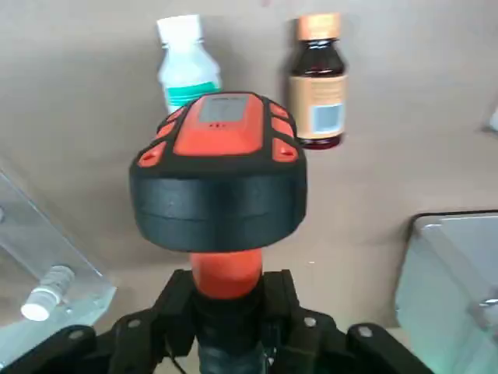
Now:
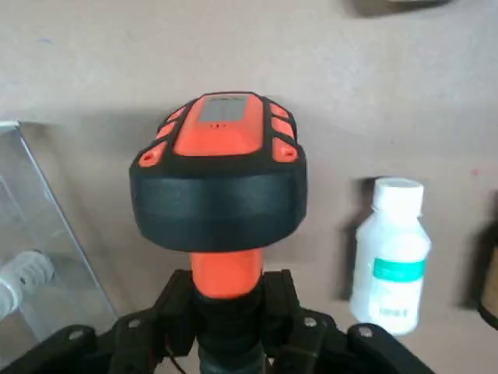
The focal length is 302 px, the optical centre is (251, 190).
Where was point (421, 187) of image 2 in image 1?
[192, 14]
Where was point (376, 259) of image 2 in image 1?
[169, 87]
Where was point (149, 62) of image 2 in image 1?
out of view
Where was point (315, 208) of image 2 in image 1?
[134, 57]
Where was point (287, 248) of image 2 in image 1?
[123, 99]
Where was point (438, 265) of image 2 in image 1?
hidden
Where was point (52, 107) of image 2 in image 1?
out of view
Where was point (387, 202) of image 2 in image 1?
[167, 33]
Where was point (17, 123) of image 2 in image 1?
out of view
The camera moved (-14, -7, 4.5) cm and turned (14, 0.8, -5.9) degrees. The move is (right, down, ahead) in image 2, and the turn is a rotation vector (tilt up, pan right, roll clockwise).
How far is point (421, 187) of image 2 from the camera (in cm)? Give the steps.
Same point in image 1: (192, 14)
Lens distortion: small
Without the rotation = (192, 14) rotated by (-14, -0.8, 5.9) degrees = (207, 97)
Parallax in x = 207 - 421 = -214 px
Pixels from centre = 207 - 251 = -44 px
Depth = (focal length * move right - pixels from centre * move ahead) / parallax = (302 * (-14) - (-44) * 4.5) / (-214) = (-4228 - (-198)) / (-214) = -4030 / (-214) = 18.8 cm
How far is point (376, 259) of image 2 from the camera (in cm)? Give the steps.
Same point in image 1: (169, 87)
Lens distortion: small
Without the rotation = (169, 87) rotated by (-14, -0.8, 5.9) degrees = (176, 157)
Parallax in x = 176 - 376 = -200 px
Pixels from centre = 176 - 251 = -75 px
Depth = (focal length * move right - pixels from centre * move ahead) / parallax = (302 * (-14) - (-75) * 4.5) / (-200) = (-4228 - (-337.5)) / (-200) = -3890.5 / (-200) = 19.5 cm
